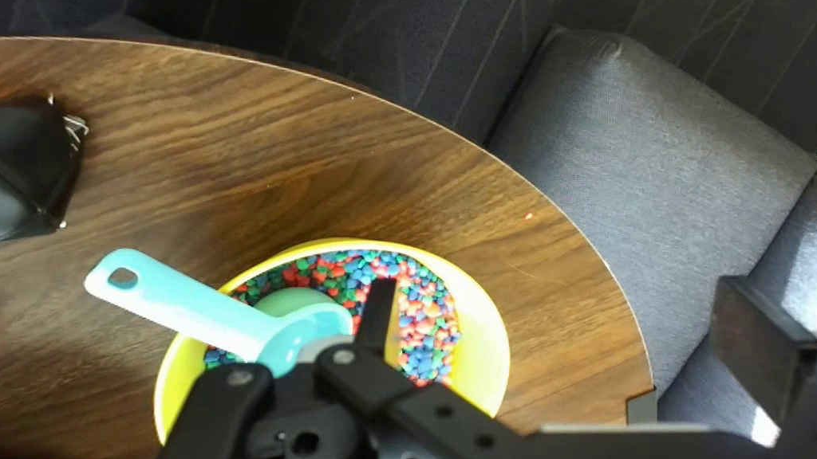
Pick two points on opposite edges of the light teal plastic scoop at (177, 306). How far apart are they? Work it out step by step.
Physical span ≈ 10.7 cm
Edge pixels: (85, 286), (318, 338)
Span in pixels = √((318 - 85)² + (338 - 286)²) = 239 px
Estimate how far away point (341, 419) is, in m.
0.11
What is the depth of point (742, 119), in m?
1.28
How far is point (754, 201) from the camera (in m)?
1.34
